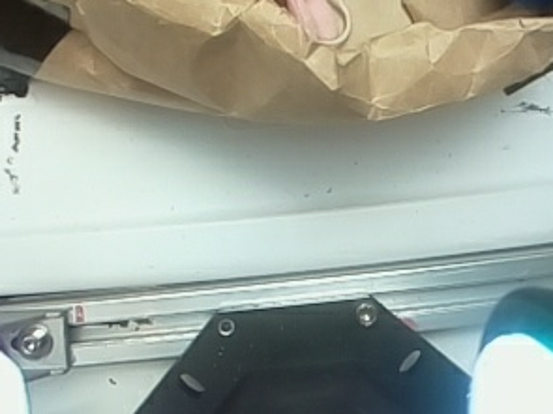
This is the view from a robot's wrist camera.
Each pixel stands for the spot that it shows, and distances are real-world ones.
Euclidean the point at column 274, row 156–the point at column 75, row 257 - 4.0in
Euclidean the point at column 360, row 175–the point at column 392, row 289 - 2.1in
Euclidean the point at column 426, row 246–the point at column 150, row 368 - 5.4in
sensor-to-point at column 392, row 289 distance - 11.4in
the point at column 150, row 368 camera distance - 11.4in
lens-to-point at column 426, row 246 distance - 11.3in
